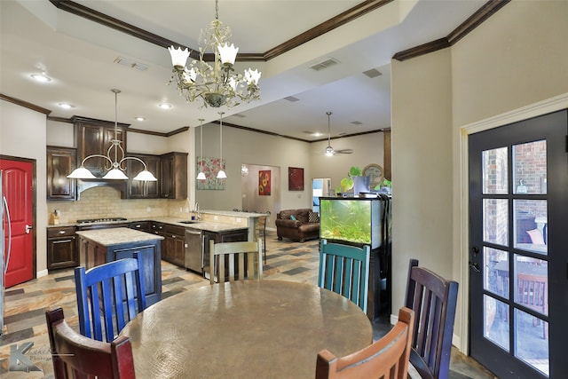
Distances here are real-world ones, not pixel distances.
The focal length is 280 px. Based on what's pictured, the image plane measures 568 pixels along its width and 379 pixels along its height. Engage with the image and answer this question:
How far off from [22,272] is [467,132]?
6234 millimetres

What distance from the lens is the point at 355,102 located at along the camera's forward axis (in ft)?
19.5

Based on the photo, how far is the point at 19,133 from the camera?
427 cm

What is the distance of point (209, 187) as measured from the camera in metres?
6.98

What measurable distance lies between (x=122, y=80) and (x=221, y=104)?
200cm

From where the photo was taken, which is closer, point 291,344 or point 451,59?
point 291,344

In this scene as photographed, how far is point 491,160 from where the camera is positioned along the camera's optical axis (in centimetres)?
226

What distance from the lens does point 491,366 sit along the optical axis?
7.21 feet

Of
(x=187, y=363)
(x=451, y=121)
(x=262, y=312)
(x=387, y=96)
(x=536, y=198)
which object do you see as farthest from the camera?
(x=387, y=96)

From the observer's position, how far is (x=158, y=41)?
2998mm

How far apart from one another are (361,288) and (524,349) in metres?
1.22

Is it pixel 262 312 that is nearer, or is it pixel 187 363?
pixel 187 363

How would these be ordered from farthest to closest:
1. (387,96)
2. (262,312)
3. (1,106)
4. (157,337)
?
1. (387,96)
2. (1,106)
3. (262,312)
4. (157,337)

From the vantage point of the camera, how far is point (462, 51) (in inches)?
97.7

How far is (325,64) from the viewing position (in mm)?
3102

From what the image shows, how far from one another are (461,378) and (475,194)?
1.44 meters

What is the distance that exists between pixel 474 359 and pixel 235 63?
3.87m

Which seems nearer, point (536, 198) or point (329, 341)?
point (329, 341)

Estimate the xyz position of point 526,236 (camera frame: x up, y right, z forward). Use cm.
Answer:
(-33, 171, 197)

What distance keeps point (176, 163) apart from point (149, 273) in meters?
3.11

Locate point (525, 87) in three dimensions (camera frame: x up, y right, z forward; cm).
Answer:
(69, 165, 190)

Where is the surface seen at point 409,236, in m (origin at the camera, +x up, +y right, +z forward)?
(-0.49, 1.30, 2.89)

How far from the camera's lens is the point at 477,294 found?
2.35m
